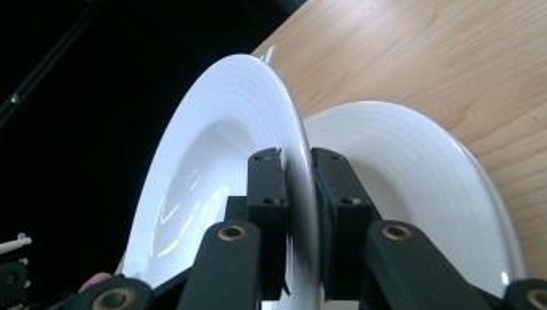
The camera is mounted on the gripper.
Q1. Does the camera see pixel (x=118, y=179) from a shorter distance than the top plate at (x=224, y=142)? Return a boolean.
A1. False

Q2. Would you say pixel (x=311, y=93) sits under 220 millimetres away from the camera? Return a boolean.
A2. False

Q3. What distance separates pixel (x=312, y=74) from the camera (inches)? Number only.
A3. 15

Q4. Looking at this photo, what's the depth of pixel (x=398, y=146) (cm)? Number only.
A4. 15

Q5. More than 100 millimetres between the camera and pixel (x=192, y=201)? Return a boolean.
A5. True

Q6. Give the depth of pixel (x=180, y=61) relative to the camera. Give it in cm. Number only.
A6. 157

